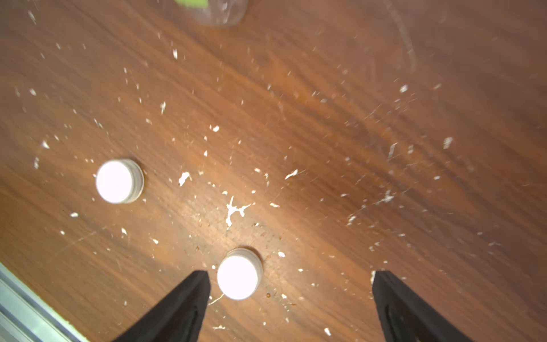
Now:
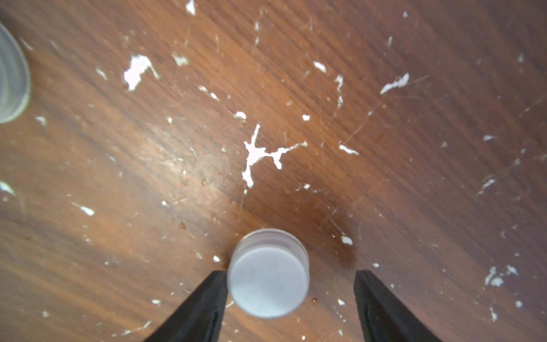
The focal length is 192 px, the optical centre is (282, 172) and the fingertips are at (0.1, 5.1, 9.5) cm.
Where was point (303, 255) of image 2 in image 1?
[256, 261]
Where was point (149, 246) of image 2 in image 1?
[181, 260]
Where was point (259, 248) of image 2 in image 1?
[231, 256]
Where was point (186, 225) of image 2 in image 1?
[199, 247]
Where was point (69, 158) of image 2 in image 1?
[152, 216]
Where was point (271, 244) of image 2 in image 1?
[237, 255]
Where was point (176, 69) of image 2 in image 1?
[199, 176]
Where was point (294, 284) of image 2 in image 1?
[250, 278]
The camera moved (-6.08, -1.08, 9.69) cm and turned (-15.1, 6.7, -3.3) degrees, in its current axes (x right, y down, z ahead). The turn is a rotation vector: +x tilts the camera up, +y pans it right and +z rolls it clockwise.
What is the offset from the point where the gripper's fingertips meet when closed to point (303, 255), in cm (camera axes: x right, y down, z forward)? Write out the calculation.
Same point in image 1: (256, 261)
Lens distortion: small
Corrected for the turn = (256, 261) rotated by (15.1, -6.7, 3.3) degrees = (232, 204)
Shift in x = 232 − 303 = -71 px
Pixels from centre = 232 − 282 = -50 px
Depth = (focal length × move right − pixels from centre × move ahead) / shift = (192 × (-6.08) − (-50) × 9.69) / (-71) = (-1167.36 − (-484.5)) / (-71) = -682.86 / (-71) = 9.6 cm
Right of the camera ≈ 1.0 cm
Down from the camera ≈ 3.9 cm
From the fingertips = (right, down, depth) − fingertips = (1.0, 3.9, 9.6) − (0.1, 5.1, 9.5) = (0.9, -1.2, 0.1) cm
Would the fingertips close on that exact spot? maybe
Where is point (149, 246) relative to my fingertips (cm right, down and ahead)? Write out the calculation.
Same point in image 1: (181, 260)
Lens distortion: small, but non-square pixels can throw off triangulation
Depth by eye ≈ 9.9 cm
Right of the camera ≈ -6.9 cm
Down from the camera ≈ 3.6 cm
From the fingertips = (right, down, depth) − fingertips = (-6.9, 3.6, 9.9) − (0.1, 5.1, 9.5) = (-7.0, -1.5, 0.4) cm
Would the fingertips close on that exact spot? no
